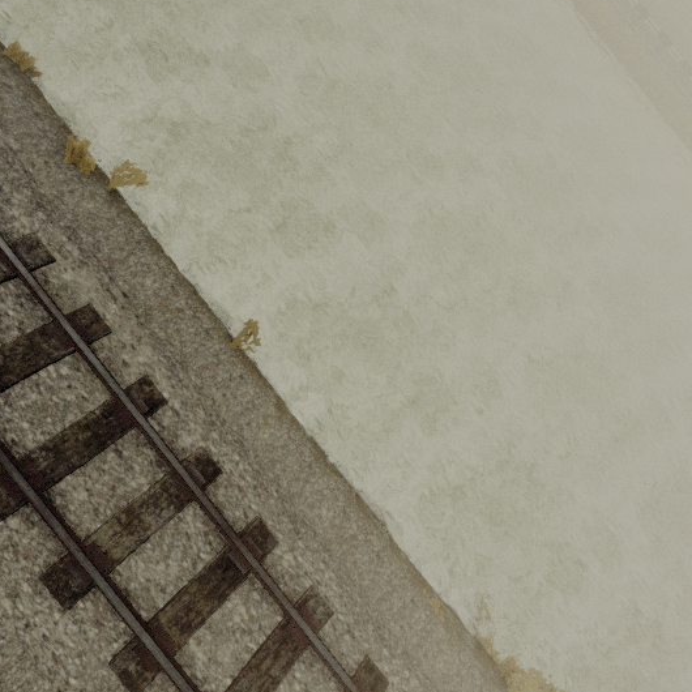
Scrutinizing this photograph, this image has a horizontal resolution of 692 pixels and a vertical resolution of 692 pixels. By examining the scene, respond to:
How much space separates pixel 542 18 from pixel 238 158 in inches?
771

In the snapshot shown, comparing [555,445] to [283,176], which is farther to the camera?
[555,445]

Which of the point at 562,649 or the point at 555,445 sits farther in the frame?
the point at 555,445

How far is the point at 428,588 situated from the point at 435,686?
145cm

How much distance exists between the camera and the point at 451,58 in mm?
15661

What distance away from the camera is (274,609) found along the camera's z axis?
6.36 metres

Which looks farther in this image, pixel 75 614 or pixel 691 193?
pixel 691 193

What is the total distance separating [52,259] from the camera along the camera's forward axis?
6.25 m

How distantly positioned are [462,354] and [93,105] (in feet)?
34.8

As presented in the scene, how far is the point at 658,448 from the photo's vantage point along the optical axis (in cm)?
1376

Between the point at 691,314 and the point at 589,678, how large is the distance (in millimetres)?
14400

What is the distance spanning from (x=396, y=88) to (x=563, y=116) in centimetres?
895

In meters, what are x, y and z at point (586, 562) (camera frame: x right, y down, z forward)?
(6.05, 5.44, 11.00)

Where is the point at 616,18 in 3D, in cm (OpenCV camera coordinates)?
(1398, -1697, 2192)

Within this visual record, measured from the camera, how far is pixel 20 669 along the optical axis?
196 inches

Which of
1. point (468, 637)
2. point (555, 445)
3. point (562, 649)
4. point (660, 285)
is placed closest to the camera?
point (468, 637)

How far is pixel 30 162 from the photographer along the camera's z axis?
6.70 metres

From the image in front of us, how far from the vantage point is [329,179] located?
36.8 feet

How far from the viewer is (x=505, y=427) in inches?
445

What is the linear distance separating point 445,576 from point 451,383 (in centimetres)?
439

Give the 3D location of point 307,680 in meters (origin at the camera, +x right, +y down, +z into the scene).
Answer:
(-0.59, 4.95, 6.29)

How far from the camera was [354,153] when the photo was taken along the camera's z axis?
11962 mm

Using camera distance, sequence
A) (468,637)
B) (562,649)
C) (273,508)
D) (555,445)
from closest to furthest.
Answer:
1. (273,508)
2. (468,637)
3. (562,649)
4. (555,445)
